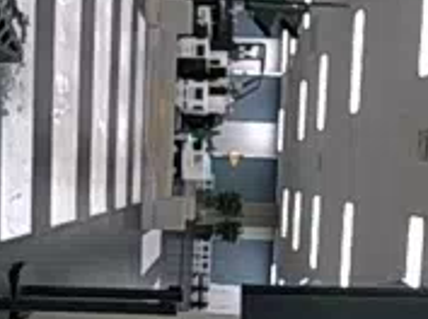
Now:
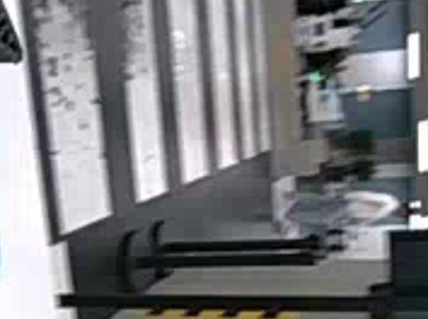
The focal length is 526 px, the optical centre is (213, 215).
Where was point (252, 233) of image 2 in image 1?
[116, 282]
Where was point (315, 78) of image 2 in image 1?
[190, 138]
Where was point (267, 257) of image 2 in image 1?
[127, 305]
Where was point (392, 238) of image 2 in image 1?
[244, 290]
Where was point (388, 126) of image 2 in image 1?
[255, 191]
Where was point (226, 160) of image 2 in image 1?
[96, 208]
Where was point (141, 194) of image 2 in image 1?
[4, 232]
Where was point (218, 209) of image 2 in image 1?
[84, 255]
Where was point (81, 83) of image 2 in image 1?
out of view
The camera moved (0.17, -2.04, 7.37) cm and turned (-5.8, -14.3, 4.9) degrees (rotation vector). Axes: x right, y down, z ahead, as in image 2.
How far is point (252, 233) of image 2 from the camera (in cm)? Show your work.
Same point in image 1: (116, 282)
Lens distortion: small
Without the rotation = (116, 282) rotated by (5.8, 14.3, -4.9) degrees = (252, 230)
Disparity in y = 230 - 233 = -3 px, too small to triangulate
Depth: about 542.8 cm
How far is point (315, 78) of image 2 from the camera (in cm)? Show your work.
Same point in image 1: (190, 138)
Lens distortion: small
Without the rotation = (190, 138) rotated by (5.8, 14.3, -4.9) degrees = (314, 77)
Disparity in x = 314 - 315 = -1 px, too small to triangulate
Depth: about 901.5 cm
